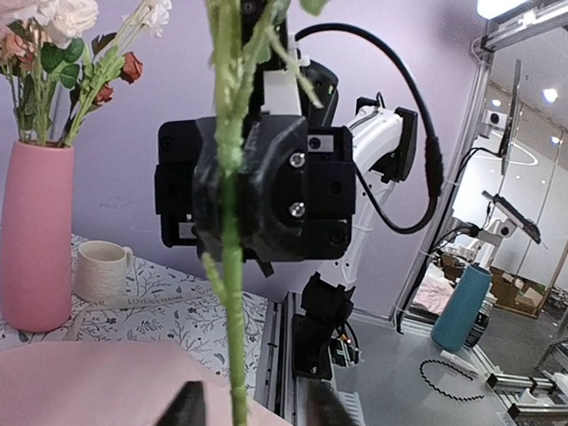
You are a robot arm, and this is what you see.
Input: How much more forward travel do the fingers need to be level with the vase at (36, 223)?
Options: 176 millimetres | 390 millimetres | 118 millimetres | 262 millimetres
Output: 262 millimetres
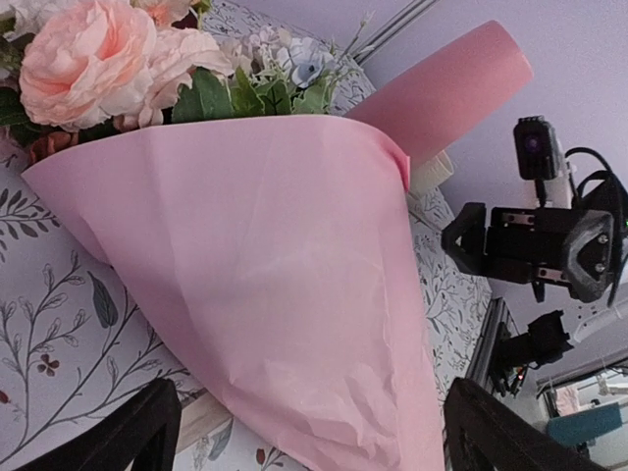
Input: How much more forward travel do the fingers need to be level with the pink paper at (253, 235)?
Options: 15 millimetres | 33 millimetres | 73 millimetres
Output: 73 millimetres
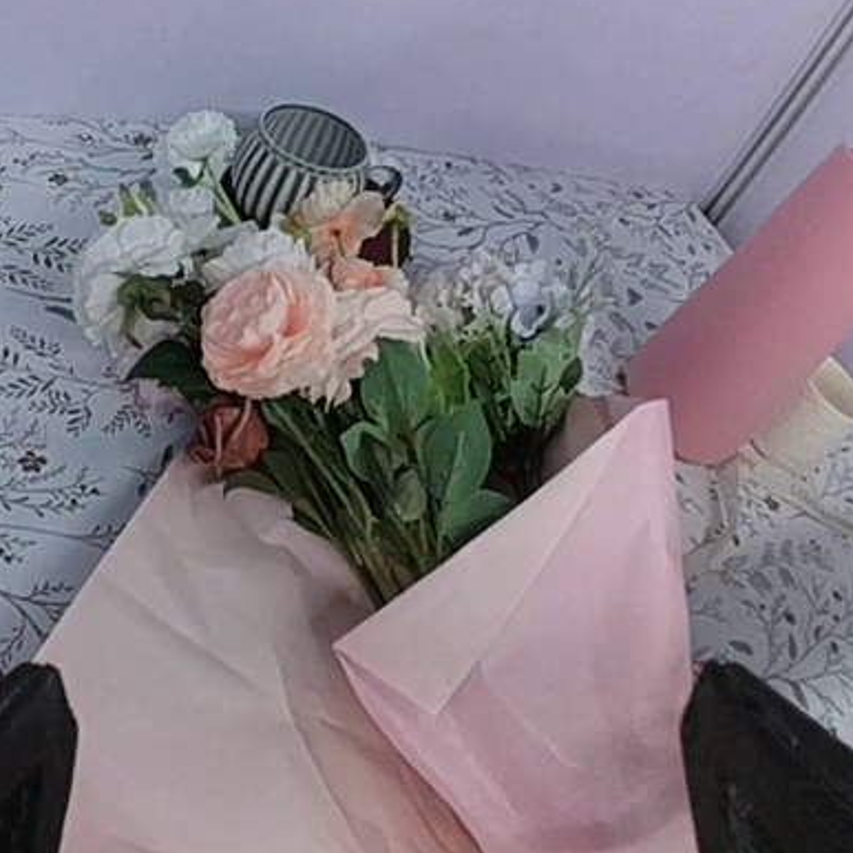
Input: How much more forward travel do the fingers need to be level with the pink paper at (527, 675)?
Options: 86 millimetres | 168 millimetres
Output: 168 millimetres
